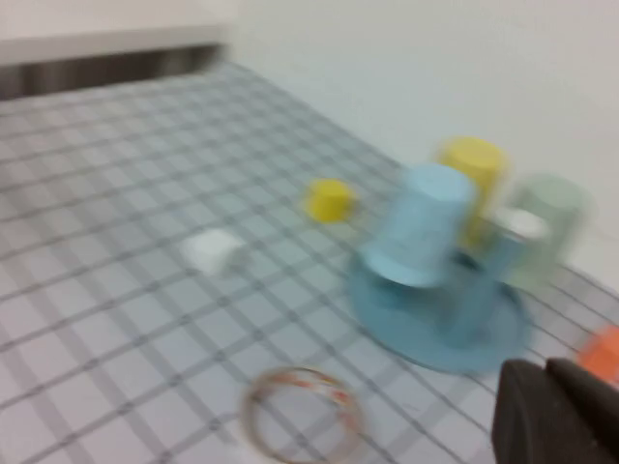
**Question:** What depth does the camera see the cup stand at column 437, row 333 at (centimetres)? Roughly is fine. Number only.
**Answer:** 54

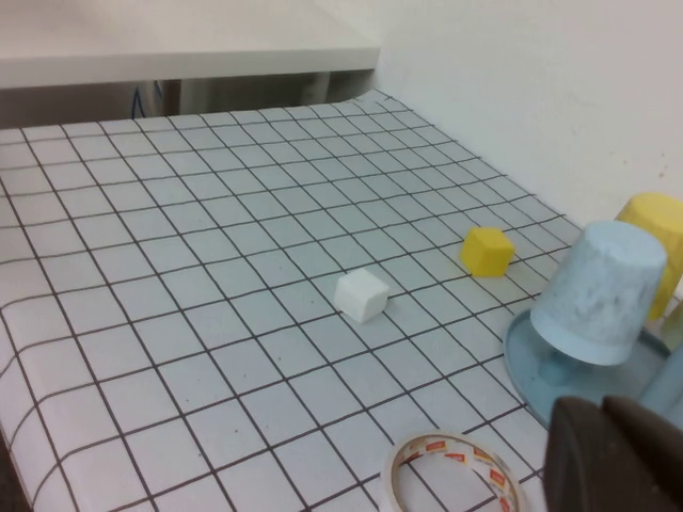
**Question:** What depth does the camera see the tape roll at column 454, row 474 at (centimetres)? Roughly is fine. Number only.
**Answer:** 44

